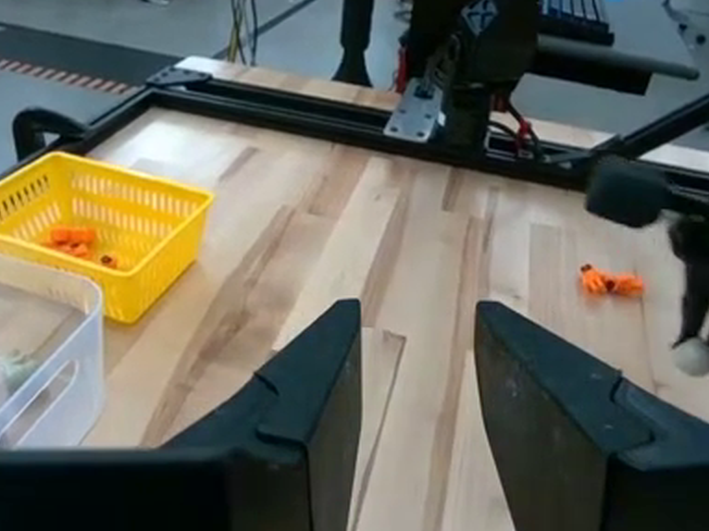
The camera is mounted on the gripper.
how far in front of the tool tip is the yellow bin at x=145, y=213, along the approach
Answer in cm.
35.9 cm
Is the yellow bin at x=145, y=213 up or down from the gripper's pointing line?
down
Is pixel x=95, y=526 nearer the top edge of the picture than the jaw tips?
no
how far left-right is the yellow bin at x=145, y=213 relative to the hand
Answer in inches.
left 7.5 in
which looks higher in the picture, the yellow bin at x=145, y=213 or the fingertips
the yellow bin at x=145, y=213
